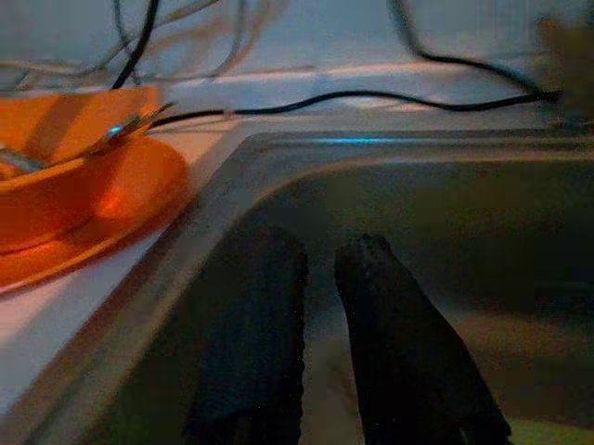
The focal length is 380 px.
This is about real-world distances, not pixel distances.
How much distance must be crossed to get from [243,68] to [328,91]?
9.1 centimetres

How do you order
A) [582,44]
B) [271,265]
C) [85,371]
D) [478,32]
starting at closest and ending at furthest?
[271,265], [85,371], [582,44], [478,32]

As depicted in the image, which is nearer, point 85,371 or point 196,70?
point 85,371

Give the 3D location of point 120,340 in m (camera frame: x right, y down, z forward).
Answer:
(-0.076, 0.052, 0.157)

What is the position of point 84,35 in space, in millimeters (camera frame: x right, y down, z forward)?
(-222, -193, 385)

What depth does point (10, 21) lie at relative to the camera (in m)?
0.401

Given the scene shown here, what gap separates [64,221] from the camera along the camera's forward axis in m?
0.217

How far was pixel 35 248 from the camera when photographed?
219mm

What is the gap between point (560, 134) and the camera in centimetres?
27.3

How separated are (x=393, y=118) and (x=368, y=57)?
0.064 meters

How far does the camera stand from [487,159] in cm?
26.7

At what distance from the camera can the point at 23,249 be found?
0.219 meters

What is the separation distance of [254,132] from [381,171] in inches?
5.12

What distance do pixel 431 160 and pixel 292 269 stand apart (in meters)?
0.221

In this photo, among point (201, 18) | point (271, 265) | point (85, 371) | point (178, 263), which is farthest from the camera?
point (201, 18)

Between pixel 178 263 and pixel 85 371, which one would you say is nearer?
pixel 85 371

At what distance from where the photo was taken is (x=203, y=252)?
0.209 meters

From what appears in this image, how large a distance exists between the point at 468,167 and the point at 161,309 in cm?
22.8

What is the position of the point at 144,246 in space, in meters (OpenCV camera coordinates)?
(-0.090, 0.016, 0.218)

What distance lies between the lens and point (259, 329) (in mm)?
64

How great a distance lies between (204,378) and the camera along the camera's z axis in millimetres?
61

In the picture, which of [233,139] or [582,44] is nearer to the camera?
[582,44]

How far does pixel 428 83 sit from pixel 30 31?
0.425 metres
